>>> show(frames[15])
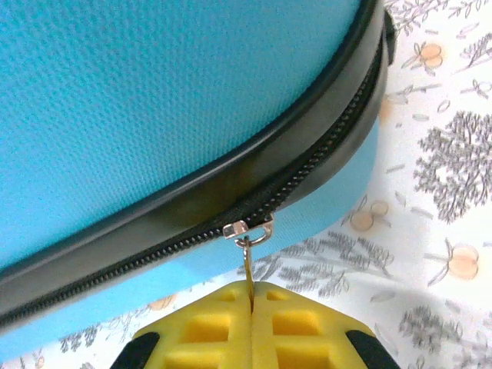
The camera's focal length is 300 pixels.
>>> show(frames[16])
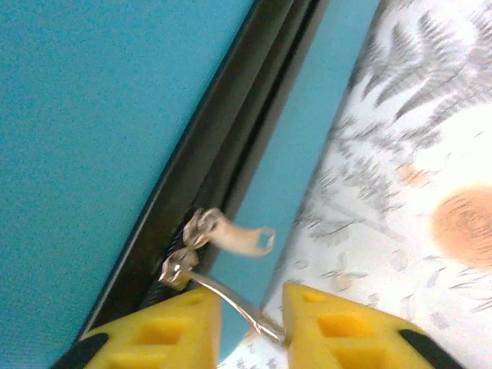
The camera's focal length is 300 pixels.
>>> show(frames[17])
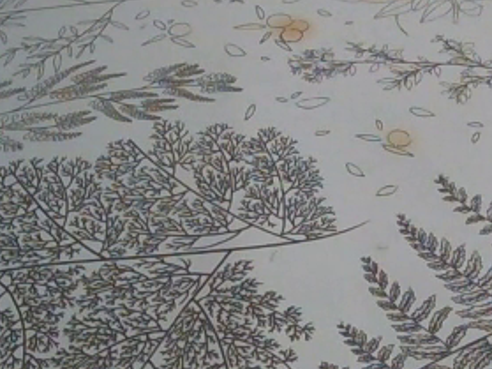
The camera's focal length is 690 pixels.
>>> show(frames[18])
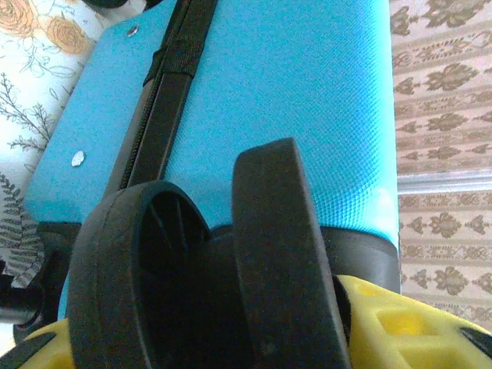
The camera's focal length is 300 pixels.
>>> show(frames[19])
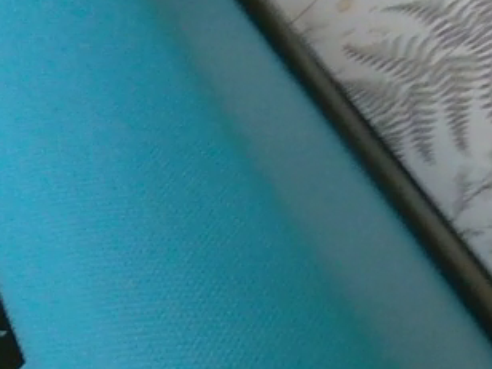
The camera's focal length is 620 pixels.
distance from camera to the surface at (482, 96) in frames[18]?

about 50.9 centimeters

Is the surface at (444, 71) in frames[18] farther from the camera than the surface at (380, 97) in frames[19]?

yes

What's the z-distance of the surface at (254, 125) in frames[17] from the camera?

about 22.4 centimeters

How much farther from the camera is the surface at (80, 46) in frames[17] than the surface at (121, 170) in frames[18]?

10.0 centimeters

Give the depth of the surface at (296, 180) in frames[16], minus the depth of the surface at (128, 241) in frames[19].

4.3 centimeters

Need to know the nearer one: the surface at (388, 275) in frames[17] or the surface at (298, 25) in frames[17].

the surface at (388, 275) in frames[17]

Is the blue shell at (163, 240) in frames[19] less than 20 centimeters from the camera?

yes

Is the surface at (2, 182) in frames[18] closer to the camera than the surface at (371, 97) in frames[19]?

yes

